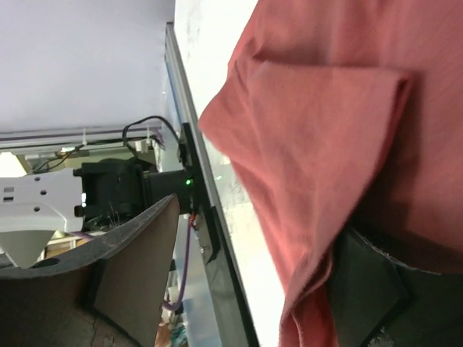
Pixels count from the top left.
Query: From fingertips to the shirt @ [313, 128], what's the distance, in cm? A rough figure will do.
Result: Approximately 5 cm.
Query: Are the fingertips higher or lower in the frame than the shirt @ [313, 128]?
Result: Lower.
